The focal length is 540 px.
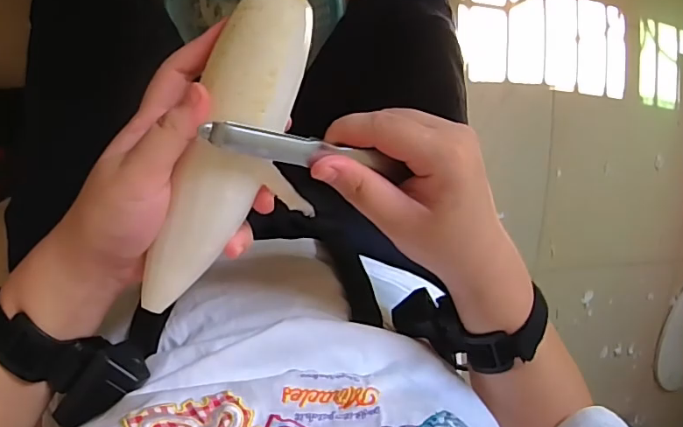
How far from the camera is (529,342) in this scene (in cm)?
33.1

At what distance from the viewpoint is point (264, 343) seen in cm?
31.3

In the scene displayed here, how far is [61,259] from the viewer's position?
258 millimetres

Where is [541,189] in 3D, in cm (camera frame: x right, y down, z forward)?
(49.6, -5.3, 124.4)

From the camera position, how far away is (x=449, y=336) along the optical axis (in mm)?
367

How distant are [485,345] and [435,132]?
146mm

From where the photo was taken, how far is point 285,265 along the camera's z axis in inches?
14.98

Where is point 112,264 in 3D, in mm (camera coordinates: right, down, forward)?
(-122, 28, 270)

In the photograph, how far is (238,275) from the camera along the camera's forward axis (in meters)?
0.368

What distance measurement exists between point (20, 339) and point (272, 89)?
0.655 ft

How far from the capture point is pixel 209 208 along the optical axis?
27.1 centimetres

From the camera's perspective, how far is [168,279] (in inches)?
10.89

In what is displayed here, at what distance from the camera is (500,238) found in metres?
0.316

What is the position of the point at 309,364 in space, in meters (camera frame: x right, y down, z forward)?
(-0.016, 0.090, 0.315)

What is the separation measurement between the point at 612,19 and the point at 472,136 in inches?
46.93

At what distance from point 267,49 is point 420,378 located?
0.742 feet
